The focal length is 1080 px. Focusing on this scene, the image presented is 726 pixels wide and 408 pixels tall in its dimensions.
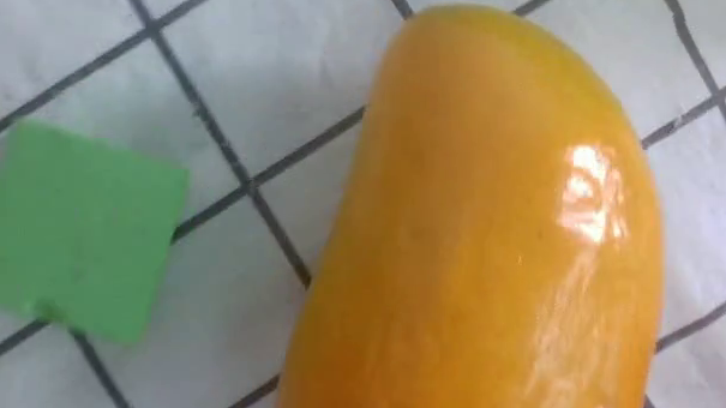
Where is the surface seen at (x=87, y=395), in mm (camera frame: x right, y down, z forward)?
(-62, 43, 238)

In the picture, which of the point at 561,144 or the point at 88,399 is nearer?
the point at 561,144

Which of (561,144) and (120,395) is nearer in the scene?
(561,144)

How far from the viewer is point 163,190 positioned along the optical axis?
211 millimetres

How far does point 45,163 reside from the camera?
20.5 centimetres

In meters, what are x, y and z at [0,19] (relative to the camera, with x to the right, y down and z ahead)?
(-0.080, -0.041, 0.236)

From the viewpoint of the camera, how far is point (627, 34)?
0.852ft

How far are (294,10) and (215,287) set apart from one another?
0.214 feet

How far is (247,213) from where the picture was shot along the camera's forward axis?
0.805 feet

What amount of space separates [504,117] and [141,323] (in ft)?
0.274

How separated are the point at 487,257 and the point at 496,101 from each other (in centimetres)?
2.6

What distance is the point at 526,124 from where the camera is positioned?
17.3 centimetres

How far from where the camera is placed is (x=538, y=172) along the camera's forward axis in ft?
0.557

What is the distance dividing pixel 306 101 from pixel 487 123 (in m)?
0.082

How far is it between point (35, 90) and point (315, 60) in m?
0.063

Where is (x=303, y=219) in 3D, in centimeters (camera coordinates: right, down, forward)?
(-1.4, 0.3, 24.8)

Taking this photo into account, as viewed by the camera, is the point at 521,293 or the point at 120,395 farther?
the point at 120,395

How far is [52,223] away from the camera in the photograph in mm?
207

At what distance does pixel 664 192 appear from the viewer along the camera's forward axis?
0.850 ft

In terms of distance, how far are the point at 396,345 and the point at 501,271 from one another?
0.74 inches

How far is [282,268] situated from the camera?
0.247 m
